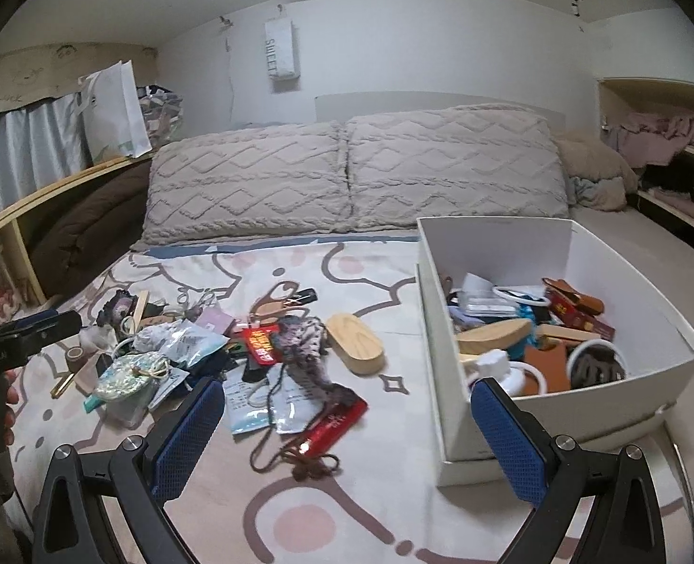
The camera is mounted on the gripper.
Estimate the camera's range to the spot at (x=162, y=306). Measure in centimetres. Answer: around 44.7cm
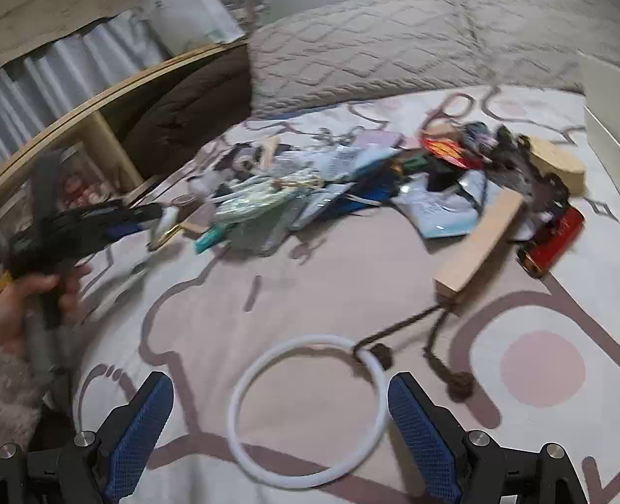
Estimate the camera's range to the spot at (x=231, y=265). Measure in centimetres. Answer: around 27.5cm
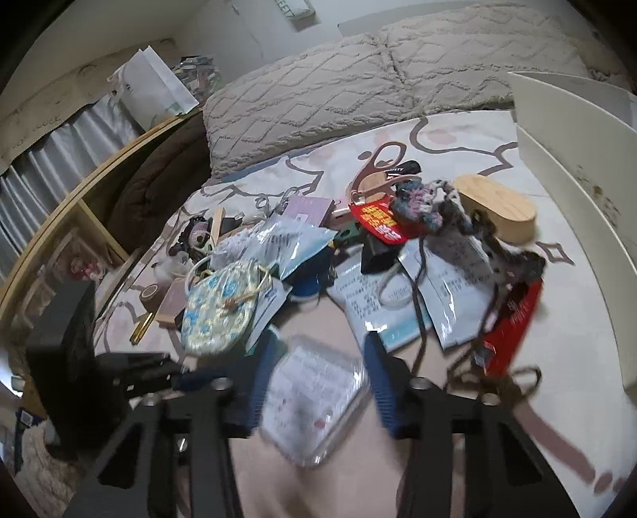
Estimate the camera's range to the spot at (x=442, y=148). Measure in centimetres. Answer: around 28.6cm
